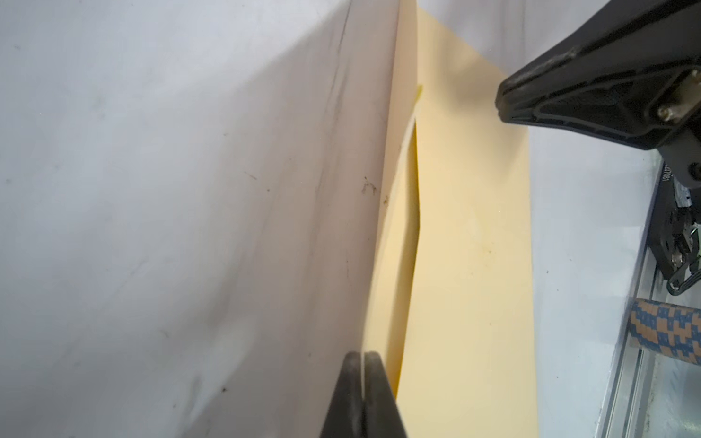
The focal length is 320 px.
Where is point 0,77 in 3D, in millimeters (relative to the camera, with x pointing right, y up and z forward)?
(-86, 33, 80)

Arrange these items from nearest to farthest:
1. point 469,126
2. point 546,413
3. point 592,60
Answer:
1. point 592,60
2. point 469,126
3. point 546,413

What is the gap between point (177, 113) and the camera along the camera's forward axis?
9.8 centimetres

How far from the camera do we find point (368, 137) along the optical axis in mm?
133

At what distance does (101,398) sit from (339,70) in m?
0.124

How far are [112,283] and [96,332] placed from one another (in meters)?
0.012

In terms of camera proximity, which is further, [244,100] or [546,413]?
[546,413]

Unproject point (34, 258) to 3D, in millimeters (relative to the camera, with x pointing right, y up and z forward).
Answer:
(-77, -9, 83)

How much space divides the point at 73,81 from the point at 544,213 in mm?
235

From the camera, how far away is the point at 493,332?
0.157 m

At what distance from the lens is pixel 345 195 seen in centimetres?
12.7

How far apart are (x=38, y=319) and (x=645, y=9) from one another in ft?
0.667

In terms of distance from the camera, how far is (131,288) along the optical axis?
3.66 inches

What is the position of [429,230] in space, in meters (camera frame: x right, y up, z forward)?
(0.035, -0.004, 0.138)

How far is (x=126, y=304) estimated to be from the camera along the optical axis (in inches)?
3.64

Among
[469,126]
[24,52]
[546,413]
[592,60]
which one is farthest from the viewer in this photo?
[546,413]

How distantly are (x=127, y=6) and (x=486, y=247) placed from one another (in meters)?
0.165

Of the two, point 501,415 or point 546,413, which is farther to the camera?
point 546,413

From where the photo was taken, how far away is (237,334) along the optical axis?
0.352 ft

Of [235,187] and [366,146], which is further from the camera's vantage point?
[366,146]

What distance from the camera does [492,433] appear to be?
0.508 ft

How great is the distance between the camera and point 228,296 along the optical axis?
10.6cm

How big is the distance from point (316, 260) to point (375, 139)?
0.054m
